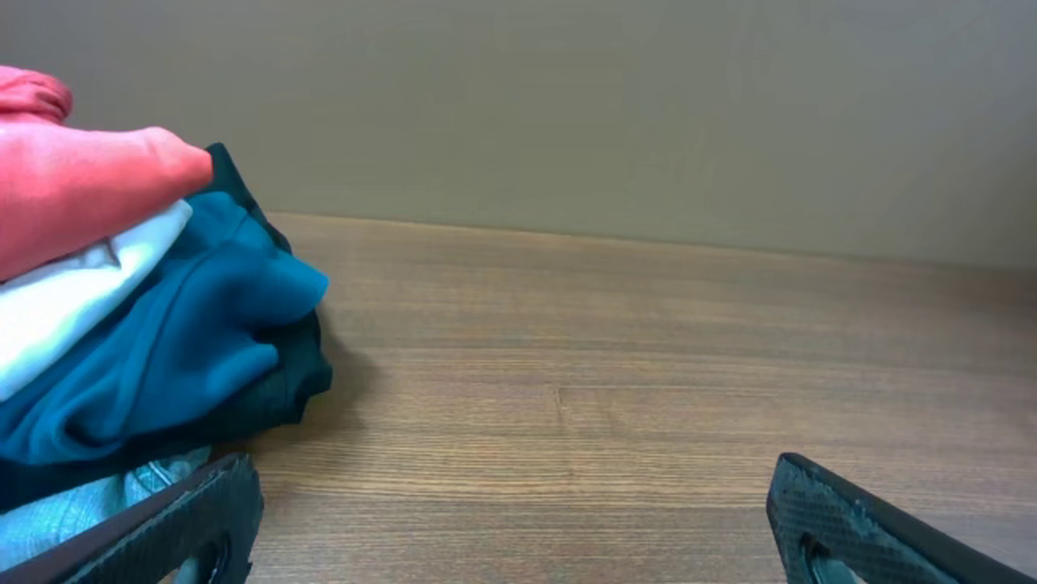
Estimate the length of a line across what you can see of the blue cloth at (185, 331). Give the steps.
Physical size: about 14.8 cm
Endpoints: (66, 462), (270, 240)
Size in pixels = sqrt((270 - 66)^2 + (462 - 240)^2) = 301 px
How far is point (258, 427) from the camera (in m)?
0.267
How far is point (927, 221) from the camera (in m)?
0.659
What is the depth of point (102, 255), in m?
0.241
